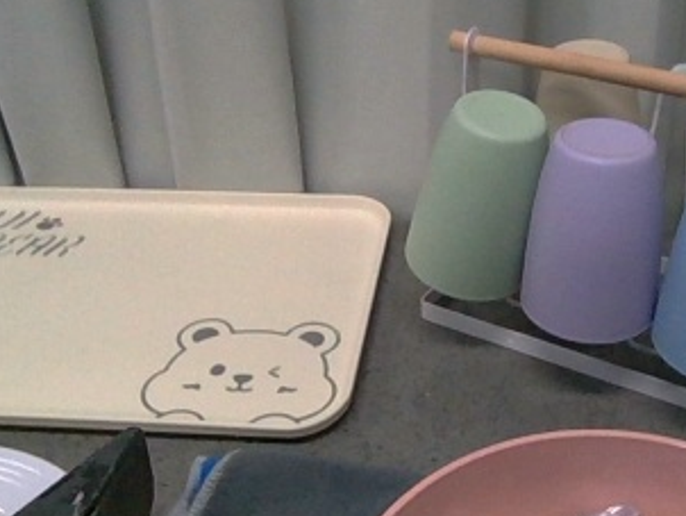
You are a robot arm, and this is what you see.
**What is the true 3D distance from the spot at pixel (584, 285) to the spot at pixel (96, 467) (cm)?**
41.2 centimeters.

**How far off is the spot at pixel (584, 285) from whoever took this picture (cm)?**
47.5 centimeters.

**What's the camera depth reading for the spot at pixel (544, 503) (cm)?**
36.9 centimeters.

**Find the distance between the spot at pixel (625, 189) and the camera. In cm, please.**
44.5 centimeters.

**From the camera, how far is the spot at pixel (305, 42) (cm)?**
68.4 centimeters.

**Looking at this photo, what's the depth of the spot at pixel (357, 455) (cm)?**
50.6 centimeters.

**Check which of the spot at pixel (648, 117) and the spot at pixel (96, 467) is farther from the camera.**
The spot at pixel (648, 117).

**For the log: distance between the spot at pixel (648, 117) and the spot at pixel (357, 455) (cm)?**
27.2 centimeters.

